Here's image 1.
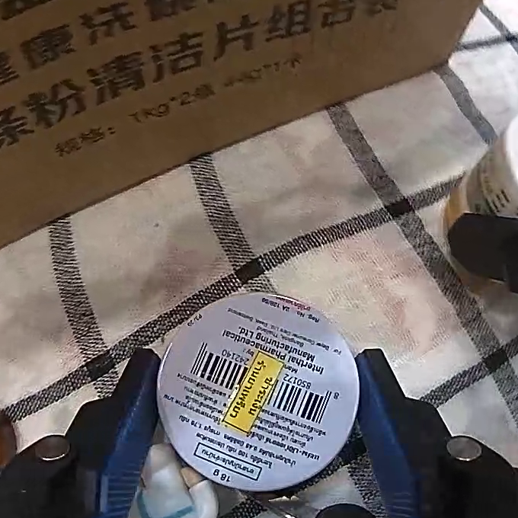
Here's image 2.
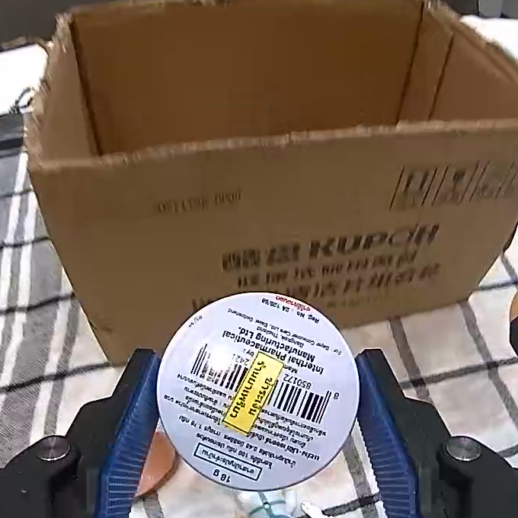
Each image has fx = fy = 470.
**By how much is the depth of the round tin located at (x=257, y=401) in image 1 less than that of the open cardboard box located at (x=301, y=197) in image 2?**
72 millimetres.

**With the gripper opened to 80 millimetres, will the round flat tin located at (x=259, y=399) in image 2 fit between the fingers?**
Yes.

